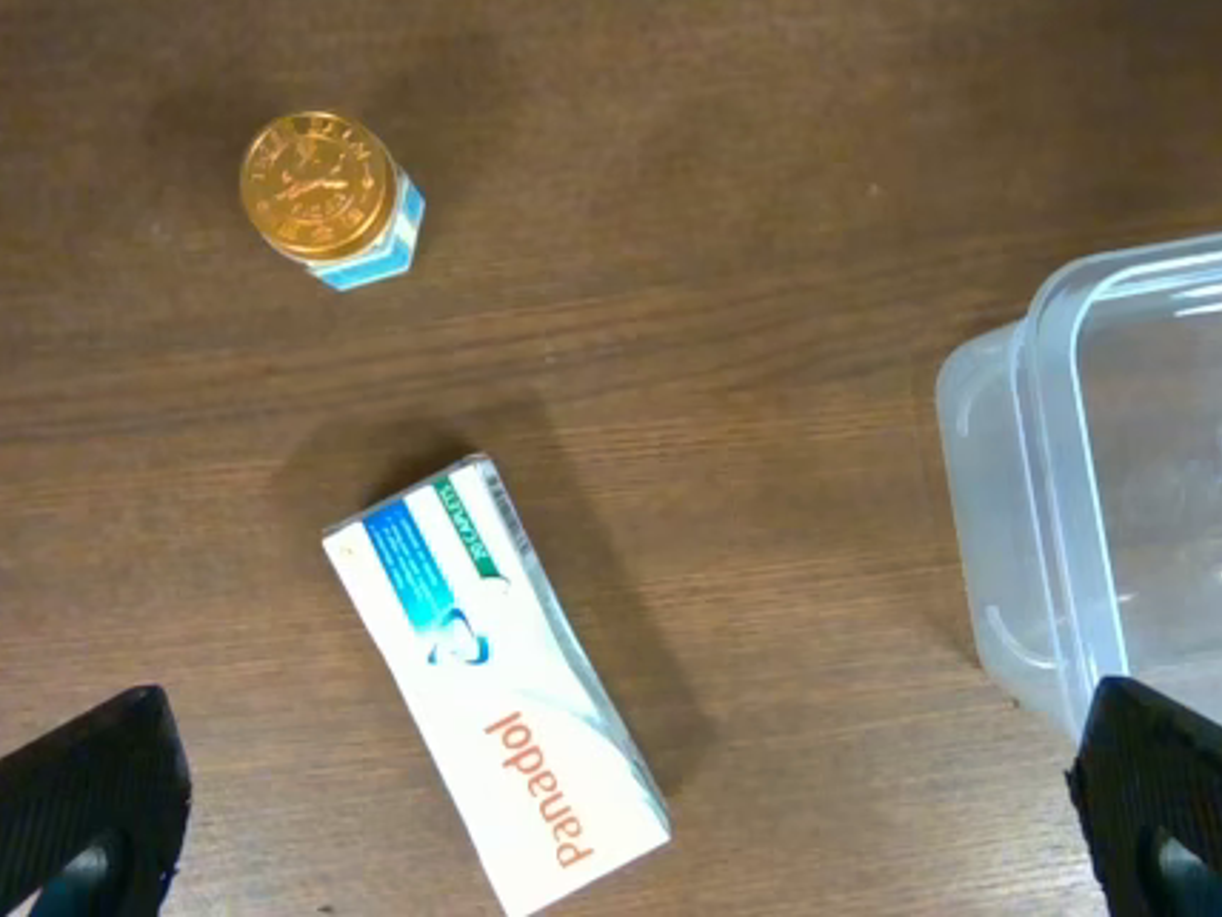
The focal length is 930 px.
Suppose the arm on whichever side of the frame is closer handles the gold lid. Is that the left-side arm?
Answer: yes
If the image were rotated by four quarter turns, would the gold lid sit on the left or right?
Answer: left
